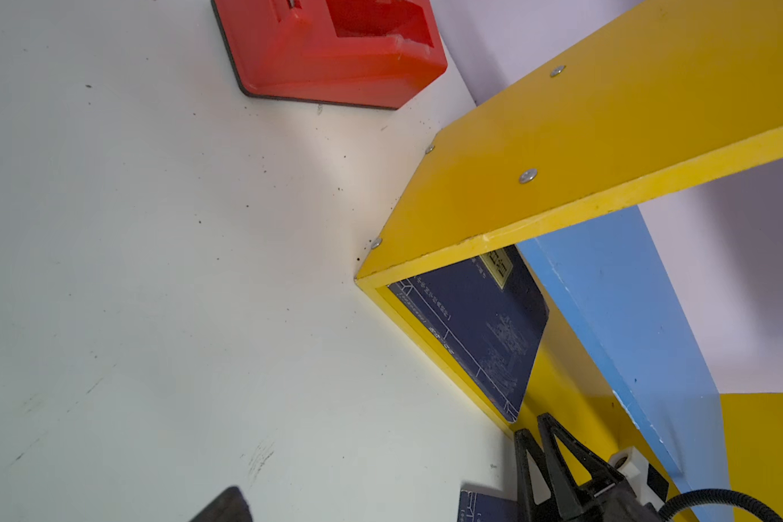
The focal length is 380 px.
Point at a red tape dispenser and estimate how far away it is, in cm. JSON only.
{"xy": [334, 38], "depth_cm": 24.5}
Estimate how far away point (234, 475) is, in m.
0.21
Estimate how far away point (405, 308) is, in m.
0.30
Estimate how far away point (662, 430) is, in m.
0.31
